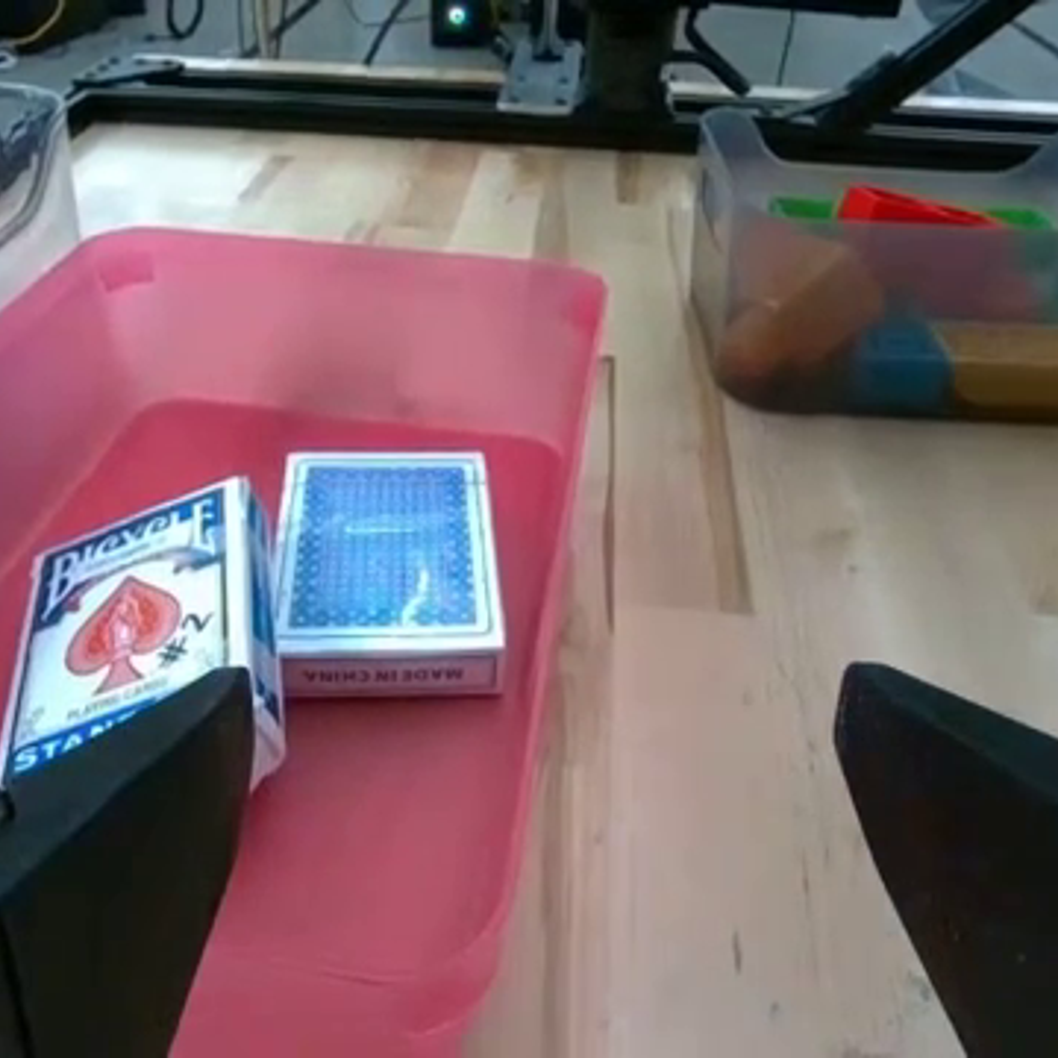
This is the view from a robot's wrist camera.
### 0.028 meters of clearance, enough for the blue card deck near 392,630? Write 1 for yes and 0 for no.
0

